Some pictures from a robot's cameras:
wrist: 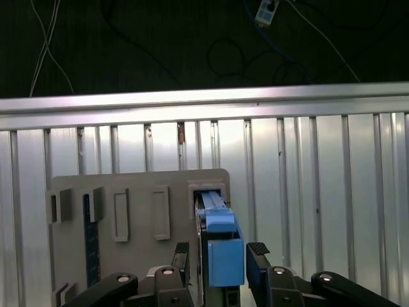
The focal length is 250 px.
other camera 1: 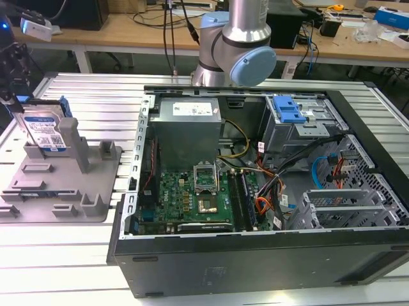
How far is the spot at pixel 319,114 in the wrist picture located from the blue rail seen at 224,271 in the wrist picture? Around 9.4 inches
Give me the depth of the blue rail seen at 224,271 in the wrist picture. Around 5.6 inches
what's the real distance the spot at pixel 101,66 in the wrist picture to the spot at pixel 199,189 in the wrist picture Around 42.3 inches
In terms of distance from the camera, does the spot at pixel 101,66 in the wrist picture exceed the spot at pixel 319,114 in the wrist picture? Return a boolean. True
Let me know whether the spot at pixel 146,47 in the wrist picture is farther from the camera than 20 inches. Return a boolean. True
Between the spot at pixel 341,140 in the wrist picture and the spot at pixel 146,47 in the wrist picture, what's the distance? Around 40.8 inches
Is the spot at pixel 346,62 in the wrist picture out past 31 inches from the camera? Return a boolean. True
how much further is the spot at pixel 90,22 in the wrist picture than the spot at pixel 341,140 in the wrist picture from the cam Around 32.3 inches
